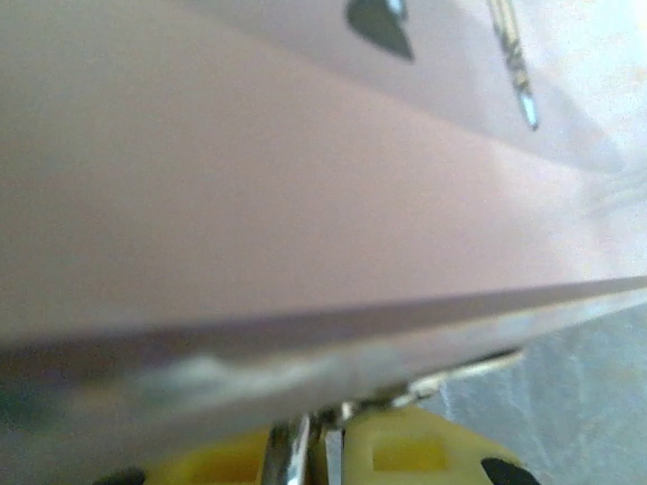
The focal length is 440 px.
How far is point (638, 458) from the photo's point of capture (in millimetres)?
302

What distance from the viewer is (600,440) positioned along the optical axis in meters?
0.263

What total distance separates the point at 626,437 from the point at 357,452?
1.056 feet

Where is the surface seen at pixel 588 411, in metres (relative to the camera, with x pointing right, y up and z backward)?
(0.158, -0.101, -0.260)

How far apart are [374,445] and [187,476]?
0.092 ft

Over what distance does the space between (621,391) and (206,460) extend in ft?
1.144

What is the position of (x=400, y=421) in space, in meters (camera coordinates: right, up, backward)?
(0.013, -0.030, -0.073)

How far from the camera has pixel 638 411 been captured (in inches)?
12.98

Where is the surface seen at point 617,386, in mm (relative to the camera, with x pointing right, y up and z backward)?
(207, -101, -308)

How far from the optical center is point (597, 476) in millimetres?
247

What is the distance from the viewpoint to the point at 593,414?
0.266m

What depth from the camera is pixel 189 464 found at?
0.062 m

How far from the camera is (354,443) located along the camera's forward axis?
0.067m

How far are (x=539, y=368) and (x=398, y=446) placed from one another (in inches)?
7.46

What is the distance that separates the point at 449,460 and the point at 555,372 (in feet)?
0.698

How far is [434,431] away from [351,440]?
1.3cm

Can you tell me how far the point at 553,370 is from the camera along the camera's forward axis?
0.239 m

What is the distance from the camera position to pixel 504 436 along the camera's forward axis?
0.188 m
